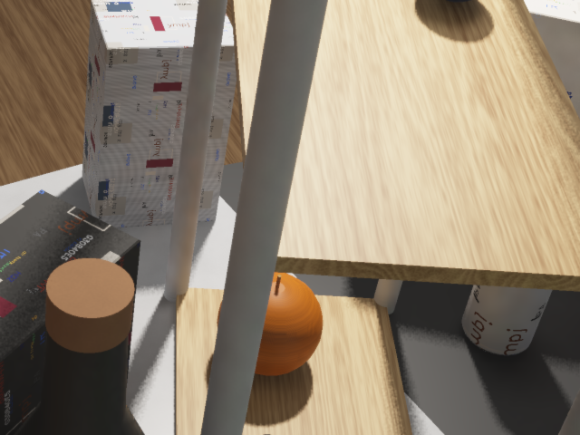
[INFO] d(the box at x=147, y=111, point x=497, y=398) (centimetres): 32
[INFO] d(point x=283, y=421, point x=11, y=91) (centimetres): 201
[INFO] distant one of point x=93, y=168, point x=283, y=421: point x=93, y=168
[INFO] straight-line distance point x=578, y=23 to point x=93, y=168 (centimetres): 37
